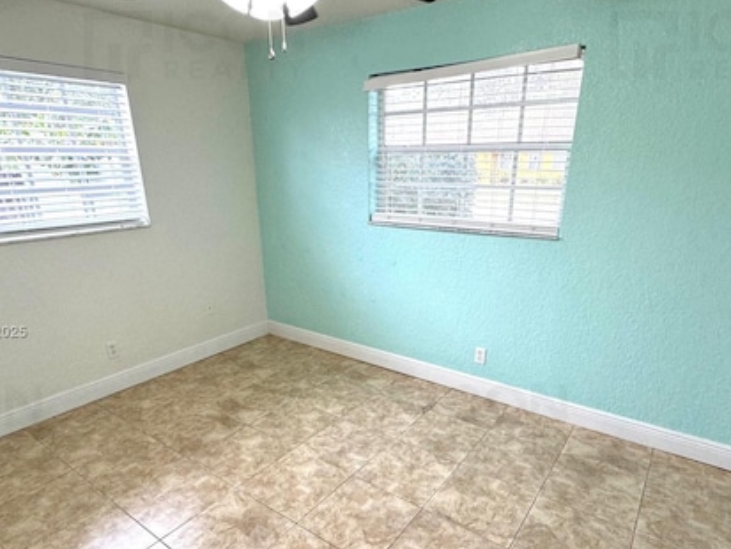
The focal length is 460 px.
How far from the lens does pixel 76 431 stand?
251cm

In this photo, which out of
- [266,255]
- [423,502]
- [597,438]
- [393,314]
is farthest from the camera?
[266,255]

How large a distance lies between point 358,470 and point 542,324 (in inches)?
51.7

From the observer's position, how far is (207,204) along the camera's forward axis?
3.43m

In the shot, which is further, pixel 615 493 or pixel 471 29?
pixel 471 29

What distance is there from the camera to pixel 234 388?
9.90 feet

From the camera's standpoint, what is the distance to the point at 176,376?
3.21m

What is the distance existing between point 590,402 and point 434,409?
0.88 m

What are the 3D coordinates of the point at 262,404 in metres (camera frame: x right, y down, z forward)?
(-0.65, 0.84, 2.80)

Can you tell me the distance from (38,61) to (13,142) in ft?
1.45

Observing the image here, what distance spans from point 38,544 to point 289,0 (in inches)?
87.1

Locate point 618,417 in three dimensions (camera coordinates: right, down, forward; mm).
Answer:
(1381, 790, 2409)

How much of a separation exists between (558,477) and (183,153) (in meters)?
3.03

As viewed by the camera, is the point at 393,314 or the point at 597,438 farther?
the point at 393,314

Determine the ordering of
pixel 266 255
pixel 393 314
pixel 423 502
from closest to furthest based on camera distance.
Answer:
pixel 423 502 → pixel 393 314 → pixel 266 255

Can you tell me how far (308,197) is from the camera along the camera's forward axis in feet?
11.3

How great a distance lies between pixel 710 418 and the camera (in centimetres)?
216

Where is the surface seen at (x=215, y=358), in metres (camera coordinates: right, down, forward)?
(-1.17, 0.68, 3.51)

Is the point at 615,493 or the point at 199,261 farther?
the point at 199,261

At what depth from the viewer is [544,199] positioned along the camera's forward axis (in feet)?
8.29

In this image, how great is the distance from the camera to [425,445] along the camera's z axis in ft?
7.76

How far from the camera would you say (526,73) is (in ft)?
8.17

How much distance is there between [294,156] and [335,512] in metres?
2.48
